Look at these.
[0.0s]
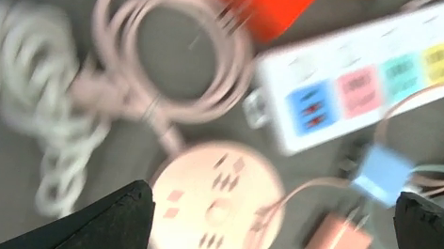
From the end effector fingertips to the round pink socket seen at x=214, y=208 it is 16cm.
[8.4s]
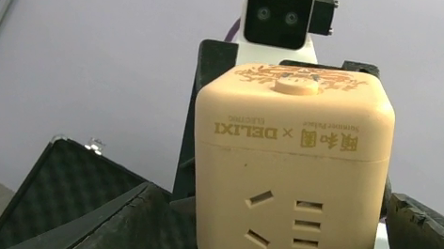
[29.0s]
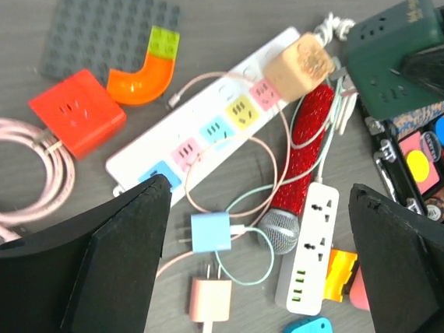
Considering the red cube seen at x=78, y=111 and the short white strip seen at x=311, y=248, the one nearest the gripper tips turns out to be the red cube.
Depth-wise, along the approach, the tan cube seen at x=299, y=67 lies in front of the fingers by 24cm.
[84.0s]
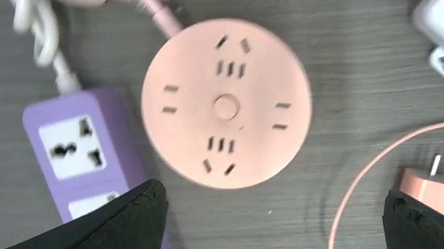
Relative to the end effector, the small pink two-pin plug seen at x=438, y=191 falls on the right.
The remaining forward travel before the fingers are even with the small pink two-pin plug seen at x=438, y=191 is 6cm.
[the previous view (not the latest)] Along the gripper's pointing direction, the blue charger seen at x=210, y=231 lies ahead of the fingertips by 8cm.
